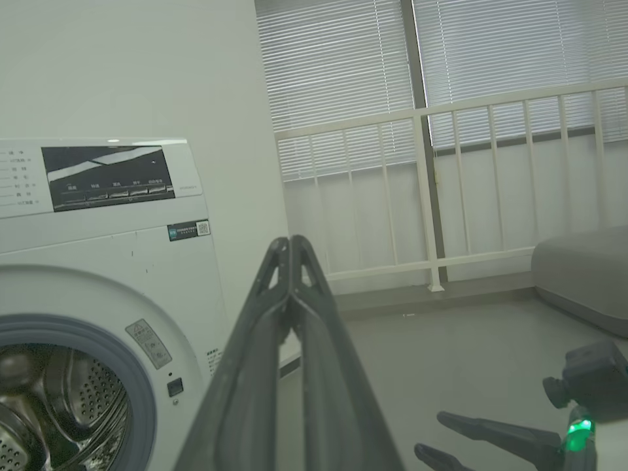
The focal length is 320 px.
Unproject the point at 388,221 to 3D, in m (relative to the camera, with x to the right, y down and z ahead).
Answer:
(0.381, -0.073, 1.685)

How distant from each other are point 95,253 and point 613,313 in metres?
1.49

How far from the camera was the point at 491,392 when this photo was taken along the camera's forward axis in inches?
40.28

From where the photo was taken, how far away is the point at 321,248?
1.75 m

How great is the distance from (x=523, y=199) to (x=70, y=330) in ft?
5.96

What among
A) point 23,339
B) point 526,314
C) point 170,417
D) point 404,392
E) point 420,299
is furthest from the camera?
point 420,299

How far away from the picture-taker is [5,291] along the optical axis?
13.51 inches

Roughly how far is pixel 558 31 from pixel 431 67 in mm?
575

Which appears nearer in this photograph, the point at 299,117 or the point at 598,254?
the point at 598,254

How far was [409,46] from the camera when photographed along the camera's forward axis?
147.1cm

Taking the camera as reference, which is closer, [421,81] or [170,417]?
[170,417]

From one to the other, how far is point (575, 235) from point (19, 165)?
1767 millimetres

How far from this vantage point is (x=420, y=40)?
1478 millimetres

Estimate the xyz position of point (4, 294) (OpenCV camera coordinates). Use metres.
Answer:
(-0.357, 0.068, 0.342)

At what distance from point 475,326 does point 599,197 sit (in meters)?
0.87

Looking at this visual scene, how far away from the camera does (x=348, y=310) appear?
1.84 meters

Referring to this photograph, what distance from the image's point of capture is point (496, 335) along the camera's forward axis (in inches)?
52.70

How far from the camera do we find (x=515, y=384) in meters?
1.03

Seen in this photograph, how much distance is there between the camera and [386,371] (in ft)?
4.06

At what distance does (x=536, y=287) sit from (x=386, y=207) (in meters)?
0.77

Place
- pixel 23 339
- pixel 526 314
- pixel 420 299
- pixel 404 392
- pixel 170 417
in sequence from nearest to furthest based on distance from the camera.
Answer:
pixel 23 339
pixel 170 417
pixel 404 392
pixel 526 314
pixel 420 299

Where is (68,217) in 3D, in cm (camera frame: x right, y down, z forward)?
(-30.8, -2.2, 38.1)
